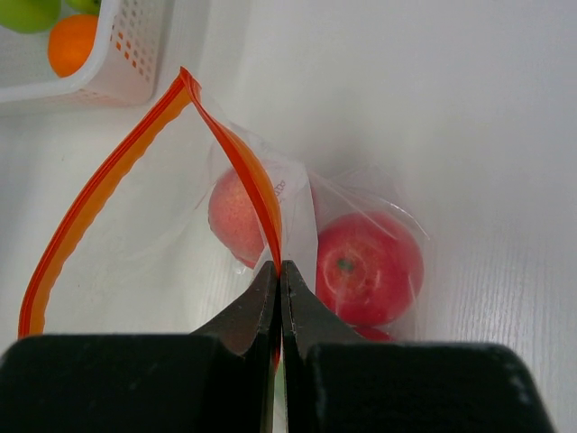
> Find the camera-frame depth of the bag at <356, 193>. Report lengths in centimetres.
Roughly 29.3cm
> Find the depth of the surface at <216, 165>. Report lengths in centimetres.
Roughly 34.1cm
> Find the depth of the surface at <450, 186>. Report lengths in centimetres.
Roughly 27.2cm
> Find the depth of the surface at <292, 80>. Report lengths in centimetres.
Roughly 32.8cm
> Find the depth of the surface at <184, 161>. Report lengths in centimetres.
Roughly 35.4cm
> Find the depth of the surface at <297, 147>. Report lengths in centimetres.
Roughly 31.6cm
